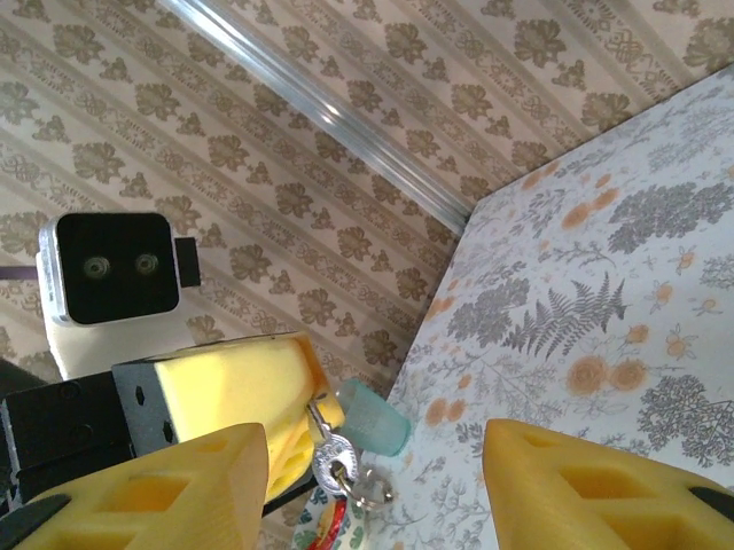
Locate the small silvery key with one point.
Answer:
(334,456)

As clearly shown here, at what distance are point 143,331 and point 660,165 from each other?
20.91 inches

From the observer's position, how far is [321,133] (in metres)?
0.847

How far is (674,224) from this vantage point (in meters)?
0.421

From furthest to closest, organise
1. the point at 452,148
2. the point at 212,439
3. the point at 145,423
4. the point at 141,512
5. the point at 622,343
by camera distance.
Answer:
1. the point at 452,148
2. the point at 622,343
3. the point at 145,423
4. the point at 212,439
5. the point at 141,512

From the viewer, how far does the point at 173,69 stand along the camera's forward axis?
750 millimetres

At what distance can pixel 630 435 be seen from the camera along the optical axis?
337 mm

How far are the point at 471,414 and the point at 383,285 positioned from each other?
1.210 ft

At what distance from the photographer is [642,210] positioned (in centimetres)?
46.9

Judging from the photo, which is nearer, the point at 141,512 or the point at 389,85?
the point at 141,512

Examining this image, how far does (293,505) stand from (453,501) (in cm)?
33.6

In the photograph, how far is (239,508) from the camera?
3.02 inches

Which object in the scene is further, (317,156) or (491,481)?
(317,156)

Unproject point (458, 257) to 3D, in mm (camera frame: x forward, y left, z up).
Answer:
(796, -156, 31)

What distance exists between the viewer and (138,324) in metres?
0.194

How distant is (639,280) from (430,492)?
30.7 centimetres

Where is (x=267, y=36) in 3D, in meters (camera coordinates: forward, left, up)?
(0.781, 0.180, 0.419)

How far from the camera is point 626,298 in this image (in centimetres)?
41.8
